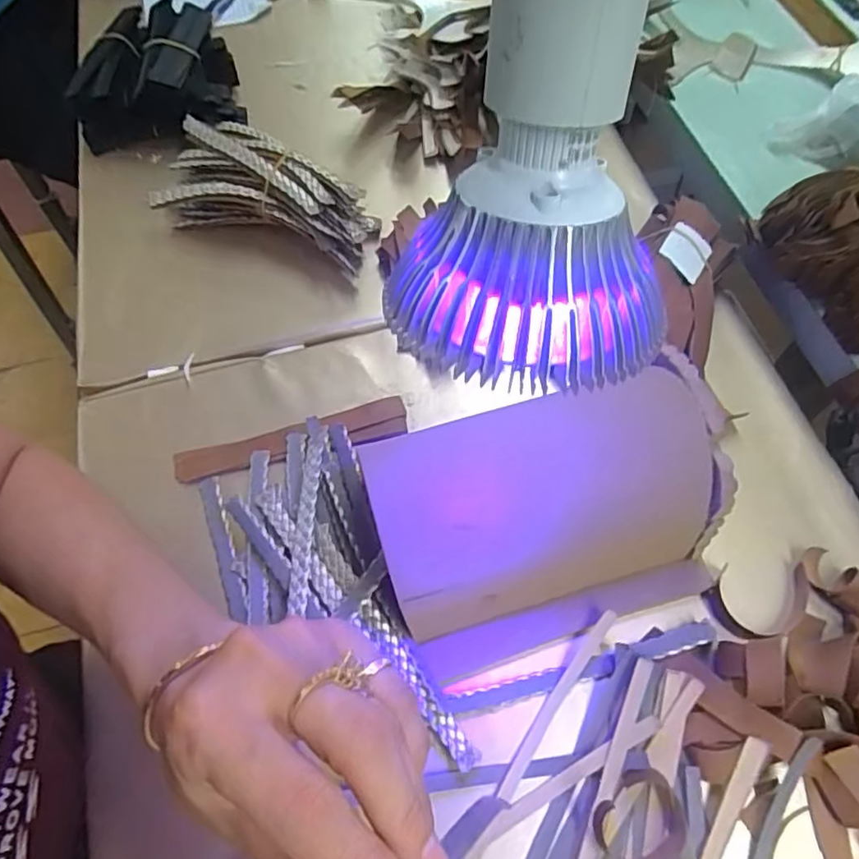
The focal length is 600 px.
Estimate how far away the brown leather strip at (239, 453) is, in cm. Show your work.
Edge pixels: (174, 474), (407, 412)
Real span ≈ 17.7 cm
Apparent span = sqrt((407 - 174)^2 + (474 - 412)^2) = 241 px
Depth = focal length * real span / apparent span = 600 * 17.7 / 241 = 44.1 cm
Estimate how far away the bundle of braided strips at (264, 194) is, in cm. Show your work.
Edge pixels: (170, 165), (381, 228)
Real span ≈ 19.5 cm
Apparent span = sqrt((381 - 170)^2 + (228 - 165)^2) = 220 px
Depth = focal length * real span / apparent span = 600 * 19.5 / 220 = 53.2 cm
